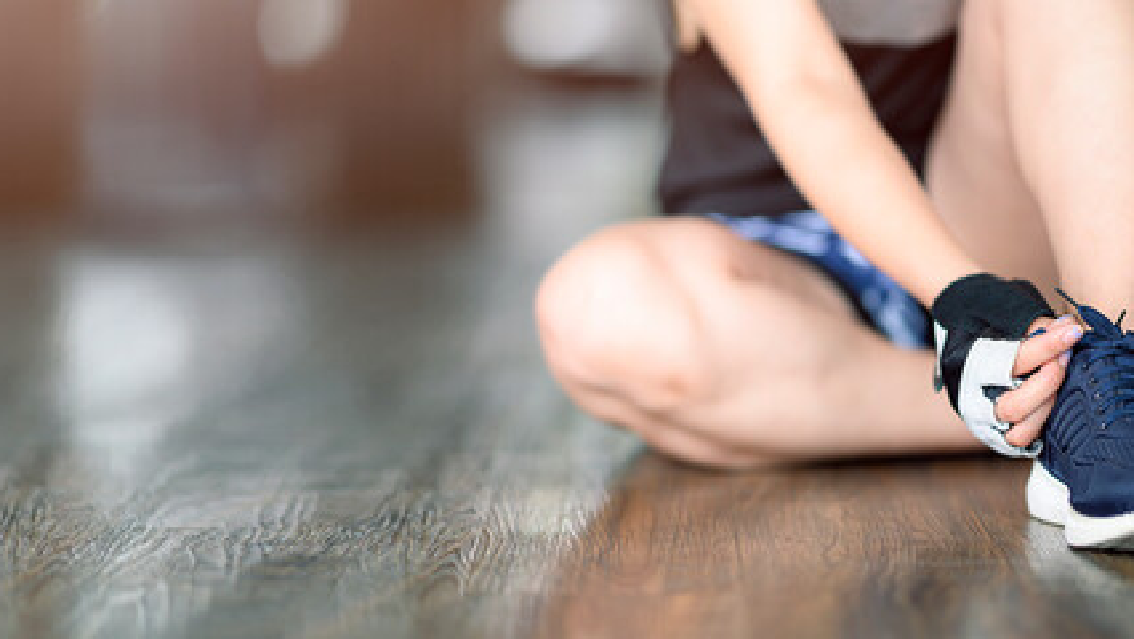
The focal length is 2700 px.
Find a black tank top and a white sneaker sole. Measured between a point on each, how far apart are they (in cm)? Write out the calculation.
Black tank top: at (738, 145), depth ≈ 182.8 cm
White sneaker sole: at (1124, 525), depth ≈ 144.8 cm
Difference across the image ≈ 28.2 cm
Depth difference = 182.8 - 144.8 = 38.0 cm
Straight-line distance = √(difference across the image² + depth difference²) = √(28.2² + 38.0²) = 47.3 cm
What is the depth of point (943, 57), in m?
1.784
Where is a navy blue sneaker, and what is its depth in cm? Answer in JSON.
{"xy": [1127, 451], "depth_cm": 144.8}
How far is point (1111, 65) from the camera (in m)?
1.589
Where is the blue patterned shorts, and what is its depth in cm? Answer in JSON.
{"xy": [842, 270], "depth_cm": 181.2}
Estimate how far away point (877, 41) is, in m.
1.760
